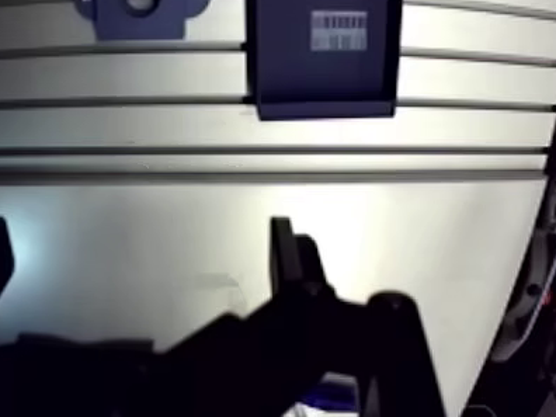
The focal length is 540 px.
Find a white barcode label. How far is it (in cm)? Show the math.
Pixel: (339, 27)
Edges: (338, 11), (338, 49)
Apparent size = 49 − 11 = 38 px
True size ≈ 3.4 cm
Depth = focal length × true size / apparent size = 540 × 3.4 / 38 = 48.3 cm
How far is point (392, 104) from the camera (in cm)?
46.8
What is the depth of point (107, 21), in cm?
43.1
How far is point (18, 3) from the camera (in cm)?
44.7
